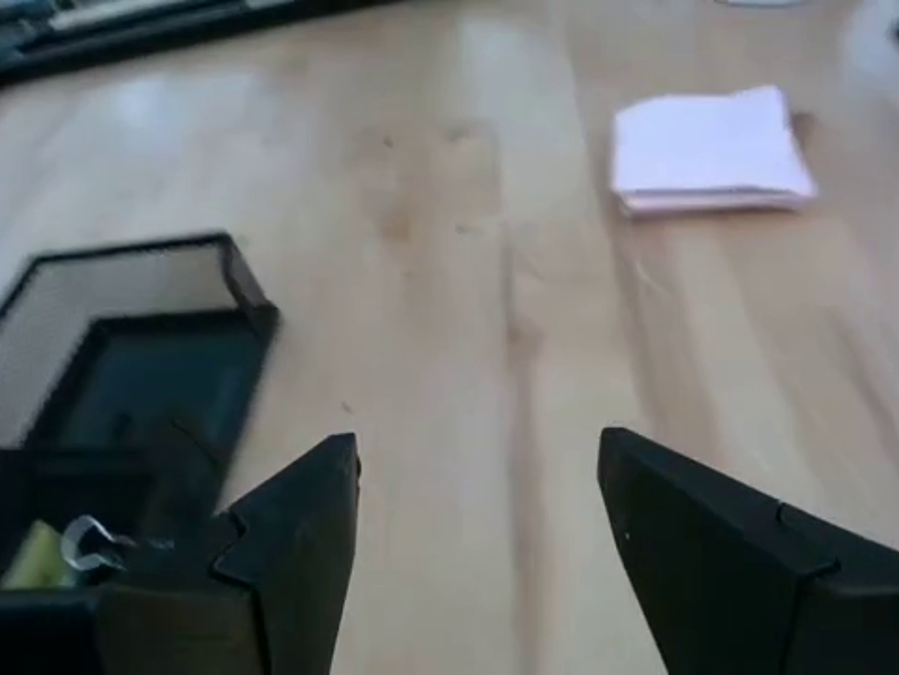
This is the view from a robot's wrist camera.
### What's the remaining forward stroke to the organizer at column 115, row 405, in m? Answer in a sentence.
For the fingertips to be even with the organizer at column 115, row 405, the arm must advance 0.148 meters.

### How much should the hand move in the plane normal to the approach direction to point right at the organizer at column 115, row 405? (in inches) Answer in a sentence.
The gripper should go 5.8 inches to the left and 2.5 inches down.

